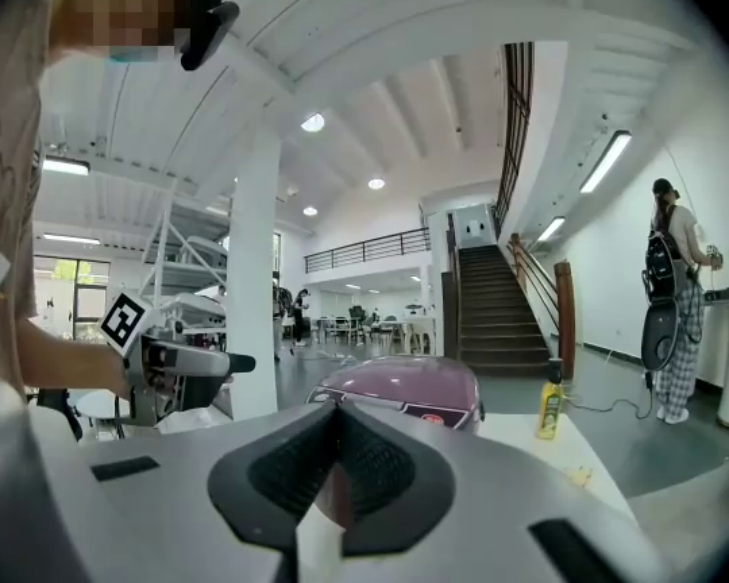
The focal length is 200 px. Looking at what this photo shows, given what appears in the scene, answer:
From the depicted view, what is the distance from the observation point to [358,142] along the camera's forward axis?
18.638 feet

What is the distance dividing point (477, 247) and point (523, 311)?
3.31 metres

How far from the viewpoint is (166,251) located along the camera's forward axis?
1.46 meters

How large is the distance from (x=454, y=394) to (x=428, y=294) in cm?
619.8

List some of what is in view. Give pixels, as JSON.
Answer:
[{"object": "yellow bottle", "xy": [550, 409]}]

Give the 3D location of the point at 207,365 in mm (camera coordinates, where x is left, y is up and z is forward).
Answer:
(156, -73, 161)

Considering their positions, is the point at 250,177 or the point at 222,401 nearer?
the point at 250,177

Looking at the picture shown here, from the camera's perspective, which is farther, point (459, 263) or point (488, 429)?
point (459, 263)

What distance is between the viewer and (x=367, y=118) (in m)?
4.80

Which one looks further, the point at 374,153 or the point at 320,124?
the point at 374,153

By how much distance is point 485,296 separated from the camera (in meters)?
3.60

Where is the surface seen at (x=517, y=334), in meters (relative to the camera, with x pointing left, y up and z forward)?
(-2.197, -0.573, 2.555)

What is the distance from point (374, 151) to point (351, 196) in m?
2.15

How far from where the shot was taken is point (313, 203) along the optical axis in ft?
27.21

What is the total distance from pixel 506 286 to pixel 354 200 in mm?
6436

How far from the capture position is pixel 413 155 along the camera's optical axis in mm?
6469

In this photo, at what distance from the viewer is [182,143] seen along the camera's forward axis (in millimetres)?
1371

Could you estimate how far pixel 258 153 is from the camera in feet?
4.25
